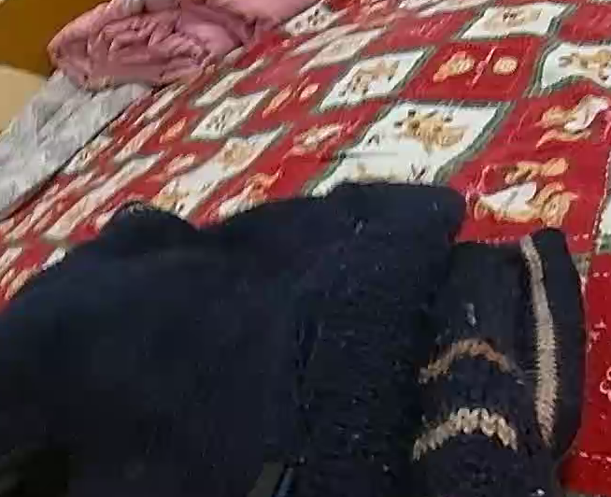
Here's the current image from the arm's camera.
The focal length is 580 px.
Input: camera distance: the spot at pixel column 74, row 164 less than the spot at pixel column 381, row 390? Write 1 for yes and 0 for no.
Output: 0
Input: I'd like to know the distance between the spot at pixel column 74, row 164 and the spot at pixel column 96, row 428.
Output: 79.9 cm.
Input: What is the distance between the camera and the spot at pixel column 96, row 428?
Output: 15.5 cm.
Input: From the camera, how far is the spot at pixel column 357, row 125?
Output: 39.6 cm.
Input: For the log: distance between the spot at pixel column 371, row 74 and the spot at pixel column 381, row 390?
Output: 41.8 cm.
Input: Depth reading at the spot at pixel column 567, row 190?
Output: 23.5 cm.
